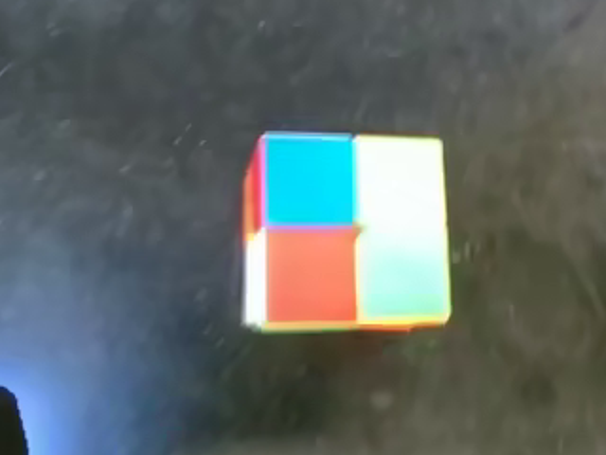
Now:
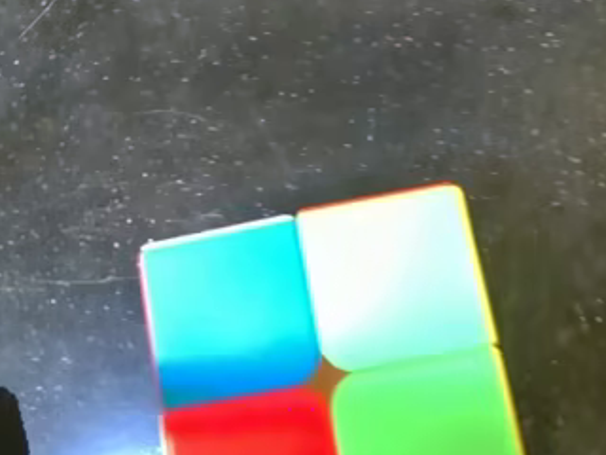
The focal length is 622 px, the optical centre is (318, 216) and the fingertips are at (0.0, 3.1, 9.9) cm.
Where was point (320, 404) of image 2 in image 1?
[350, 239]
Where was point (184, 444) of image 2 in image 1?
[274, 246]
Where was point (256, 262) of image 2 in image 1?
[327, 158]
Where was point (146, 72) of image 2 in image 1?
[218, 27]
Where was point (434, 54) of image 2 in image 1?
[411, 67]
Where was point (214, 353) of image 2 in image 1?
[297, 202]
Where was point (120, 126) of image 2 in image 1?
[193, 59]
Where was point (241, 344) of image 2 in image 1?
[313, 200]
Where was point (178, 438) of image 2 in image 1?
[271, 243]
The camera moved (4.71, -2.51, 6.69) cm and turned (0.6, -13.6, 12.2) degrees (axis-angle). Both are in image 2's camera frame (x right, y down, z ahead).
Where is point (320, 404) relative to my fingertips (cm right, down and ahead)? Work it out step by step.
Same point in image 1: (350, 239)
Lens distortion: small
With the camera's turn undone = (350, 239) rotated by (-0.6, 13.6, -12.2) degrees = (507, 223)
Parallax in x = 507 - 320 = 187 px
Pixels from centre = 507 - 318 = 189 px
Depth = (focal length * move right - pixels from centre * move ahead) / parallax = (622 * 4.71 - 189 * 6.69) / 187 = (2929.62 - 1264.41) / 187 = 1665.21 / 187 = 8.9 cm
Right of the camera = (x - centre x) * depth / focal length = (320 - 318) * 8.9 / 622 = 0.0 cm
Down from the camera = (y - centre y) * depth / focal length = (404 - 216) * 8.9 / 622 = 2.7 cm
Offset = (right, down, depth) - fingertips = (0.0, 2.7, 8.9) - (0.0, 3.1, 9.9) = (0.0, -0.4, -1.0) cm
Between the fingers? yes
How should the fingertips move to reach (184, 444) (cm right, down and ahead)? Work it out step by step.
Same point in image 1: (274, 246)
Lens distortion: small
With the camera's turn undone = (274, 246) rotated by (-0.6, 13.6, -12.2) degrees = (430, 246)
Parallax in x = 430 - 184 = 246 px
Pixels from centre = 430 - 318 = 112 px
Depth = (focal length * move right - pixels from centre * move ahead) / parallax = (622 * 4.71 - 112 * 6.69) / 246 = (2929.62 - 749.28) / 246 = 2180.34 / 246 = 8.9 cm
Right of the camera = (x - centre x) * depth / focal length = (184 - 318) * 8.9 / 622 = -1.9 cm
Down from the camera = (y - centre y) * depth / focal length = (444 - 216) * 8.9 / 622 = 3.3 cm
Offset = (right, down, depth) - fingertips = (-1.9, 3.3, 8.9) - (0.0, 3.1, 9.9) = (-1.9, 0.2, -1.0) cm
Between the fingers? yes
